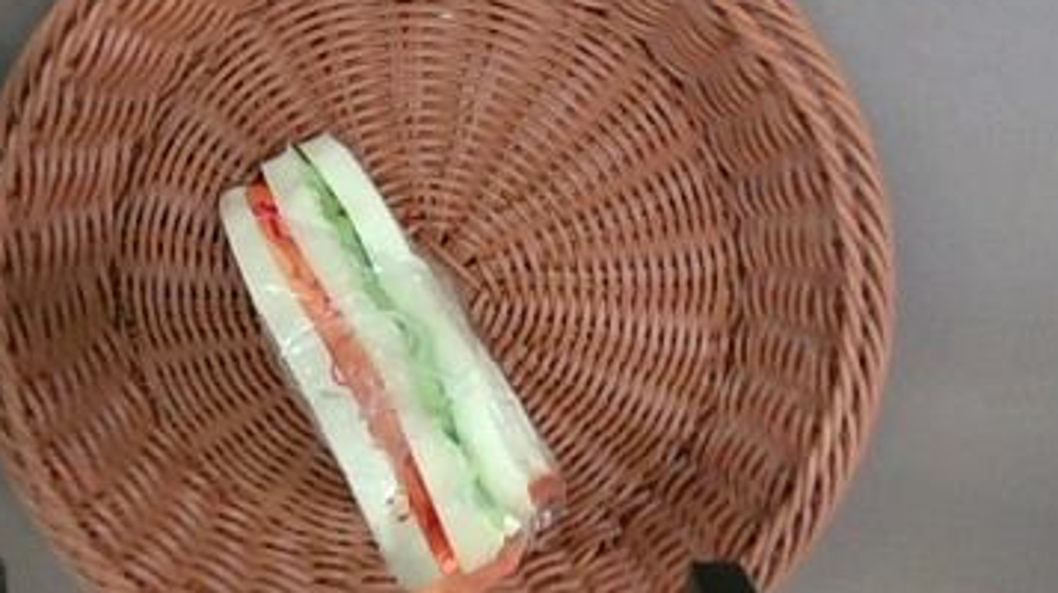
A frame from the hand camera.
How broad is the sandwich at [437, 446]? Just about 5.2 centimetres.
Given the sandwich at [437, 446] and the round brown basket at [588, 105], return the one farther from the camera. The round brown basket is the more distant one.
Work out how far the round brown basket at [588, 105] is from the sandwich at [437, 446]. Estimated: 13.3 centimetres.
